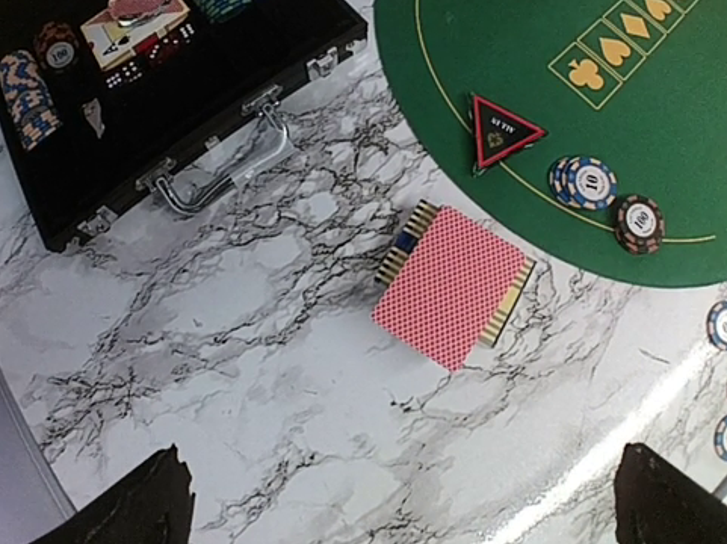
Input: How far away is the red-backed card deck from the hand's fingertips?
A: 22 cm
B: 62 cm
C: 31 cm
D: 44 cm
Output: A
